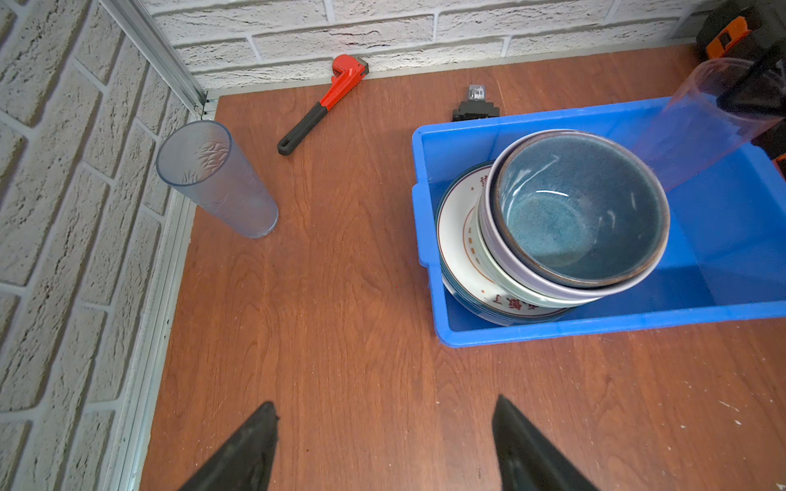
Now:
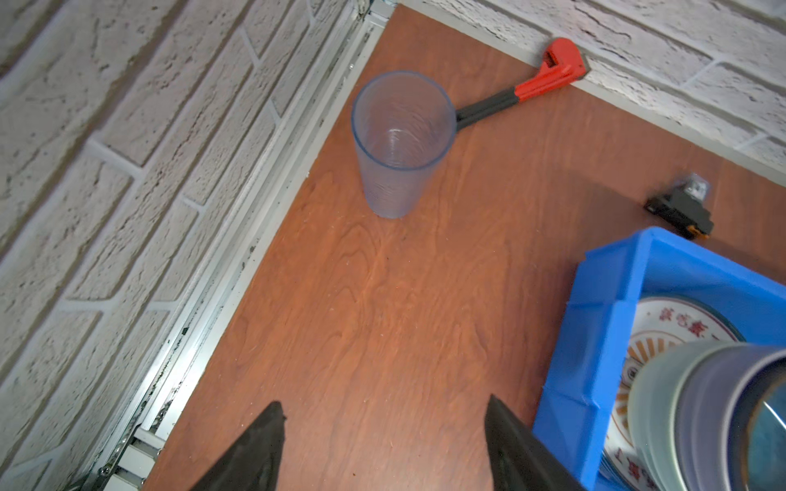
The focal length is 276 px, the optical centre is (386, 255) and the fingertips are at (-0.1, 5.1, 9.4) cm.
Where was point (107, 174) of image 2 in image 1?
out of view
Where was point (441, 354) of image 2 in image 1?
[344, 311]
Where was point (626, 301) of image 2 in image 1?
[417, 182]
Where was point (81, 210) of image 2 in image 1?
out of view
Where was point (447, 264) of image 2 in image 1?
[321, 243]
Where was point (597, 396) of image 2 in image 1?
[423, 255]
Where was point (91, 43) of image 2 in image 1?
out of view
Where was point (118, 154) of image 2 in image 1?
out of view
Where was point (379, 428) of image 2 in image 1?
[315, 399]
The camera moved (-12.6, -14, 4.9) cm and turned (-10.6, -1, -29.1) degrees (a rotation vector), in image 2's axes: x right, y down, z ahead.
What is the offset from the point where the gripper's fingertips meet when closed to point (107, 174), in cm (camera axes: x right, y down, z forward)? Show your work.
In image 1: out of view, so can't triangulate
Depth ≈ 20.8 cm
Right of the camera ≈ -21.0 cm
Down from the camera ≈ -5.8 cm
From the fingertips = (right, down, depth) - fingertips = (-21.0, -5.8, 20.8) - (-0.1, 5.1, 9.4) = (-20.9, -10.9, 11.4) cm
Between the fingers? no
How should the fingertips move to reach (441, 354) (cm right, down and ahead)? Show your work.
In image 1: (344, 311)
Lens distortion: small
Corrected for the turn = (344, 311) rotated by (10.6, 1, 29.1) degrees = (340, 236)
Shift in y = 236 - 354 = -118 px
Pixels from centre = 236 - 255 = -19 px
Depth = (focal length * move down - pixels from centre * move ahead) / shift = (276 * (-14) - (-19) * 4.9) / (-118) = (-3864 - (-93.1)) / (-118) = -3770.9 / (-118) = 32.0 cm
Right of the camera ≈ 6.4 cm
Down from the camera ≈ 10.7 cm
From the fingertips = (right, down, depth) - fingertips = (6.4, 10.7, 32.0) - (-0.1, 5.1, 9.4) = (6.5, 5.6, 22.6) cm
Between the fingers? no
